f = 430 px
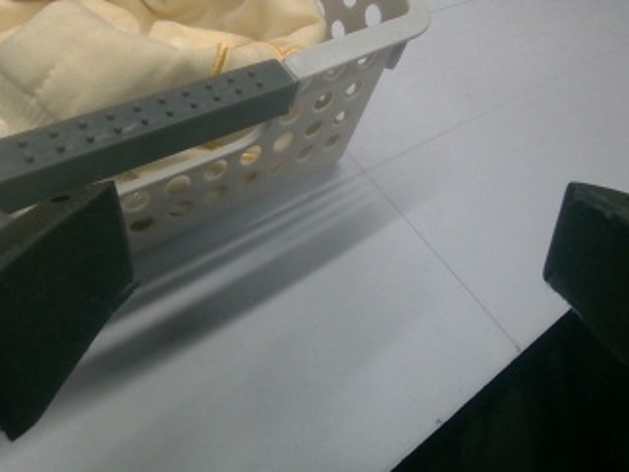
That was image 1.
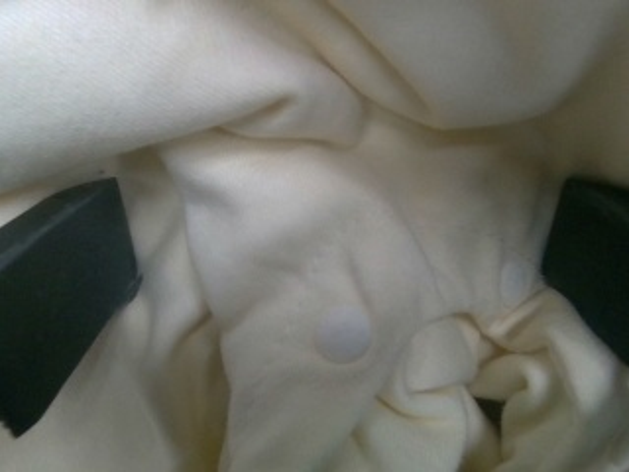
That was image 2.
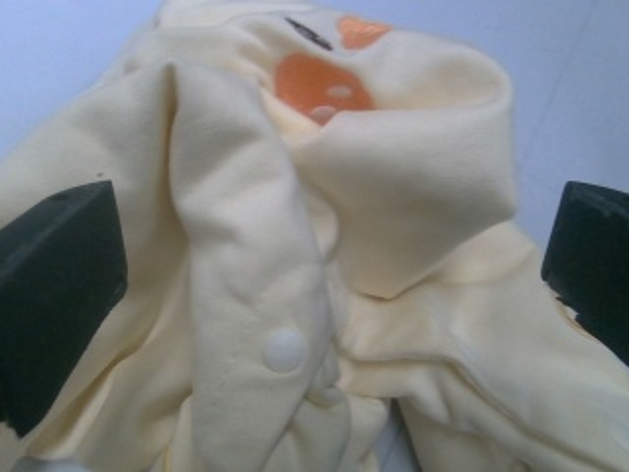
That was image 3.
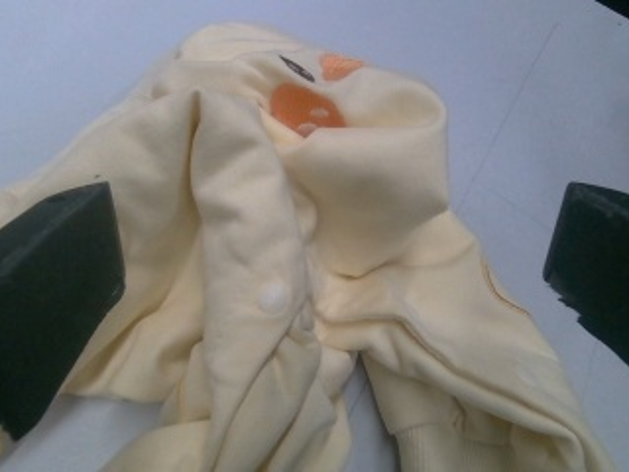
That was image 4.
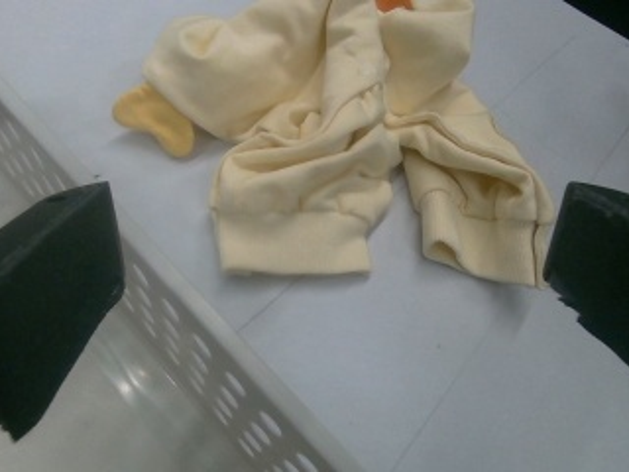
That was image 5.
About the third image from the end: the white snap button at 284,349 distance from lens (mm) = 92
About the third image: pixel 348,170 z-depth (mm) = 110
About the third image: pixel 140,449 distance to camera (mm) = 112
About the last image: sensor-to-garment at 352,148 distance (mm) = 218
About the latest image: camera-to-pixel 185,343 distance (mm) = 140
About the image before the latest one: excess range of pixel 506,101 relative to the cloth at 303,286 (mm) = 148
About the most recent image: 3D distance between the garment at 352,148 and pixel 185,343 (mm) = 128
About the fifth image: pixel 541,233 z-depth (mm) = 225
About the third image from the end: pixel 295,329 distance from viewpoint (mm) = 93
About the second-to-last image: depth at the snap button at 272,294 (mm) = 126
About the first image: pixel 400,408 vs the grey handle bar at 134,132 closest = grey handle bar at 134,132
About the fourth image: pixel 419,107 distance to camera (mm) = 151
